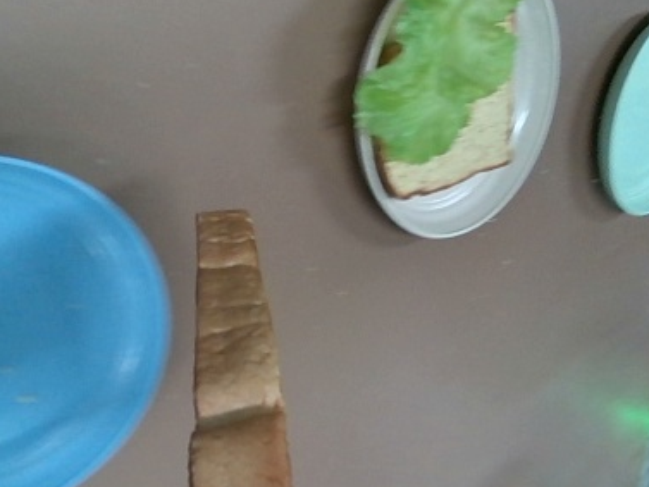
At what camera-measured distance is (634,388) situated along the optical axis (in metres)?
0.892

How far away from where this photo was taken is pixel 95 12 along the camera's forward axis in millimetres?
339

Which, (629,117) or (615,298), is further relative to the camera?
(615,298)

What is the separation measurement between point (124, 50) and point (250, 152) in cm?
9.8

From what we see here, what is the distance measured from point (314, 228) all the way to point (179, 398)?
14.8 centimetres

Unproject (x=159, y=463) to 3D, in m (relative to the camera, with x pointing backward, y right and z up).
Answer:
(-0.433, -0.112, -0.149)

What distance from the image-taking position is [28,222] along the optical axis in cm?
33.2

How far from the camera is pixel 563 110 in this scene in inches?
24.00

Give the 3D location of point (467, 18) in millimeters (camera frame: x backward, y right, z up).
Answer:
(-439, 89, 140)

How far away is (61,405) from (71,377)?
0.058 feet

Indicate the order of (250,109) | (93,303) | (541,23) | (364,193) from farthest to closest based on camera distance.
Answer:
(541,23)
(364,193)
(250,109)
(93,303)

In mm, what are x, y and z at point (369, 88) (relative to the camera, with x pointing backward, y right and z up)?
(-415, 26, 92)

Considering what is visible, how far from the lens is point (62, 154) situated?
0.345m

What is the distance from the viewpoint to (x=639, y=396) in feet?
3.005

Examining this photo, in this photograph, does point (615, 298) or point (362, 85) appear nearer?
point (362, 85)

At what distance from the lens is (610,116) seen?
24.74 inches

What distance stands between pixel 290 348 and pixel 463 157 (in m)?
0.189

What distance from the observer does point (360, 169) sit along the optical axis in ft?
1.579

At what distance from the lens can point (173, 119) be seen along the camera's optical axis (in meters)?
0.380

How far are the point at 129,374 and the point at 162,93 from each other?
0.529 feet

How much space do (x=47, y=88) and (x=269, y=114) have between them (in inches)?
5.31

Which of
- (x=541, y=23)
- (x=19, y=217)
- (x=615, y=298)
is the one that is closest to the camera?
(x=19, y=217)

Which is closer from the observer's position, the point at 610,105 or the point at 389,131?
the point at 389,131
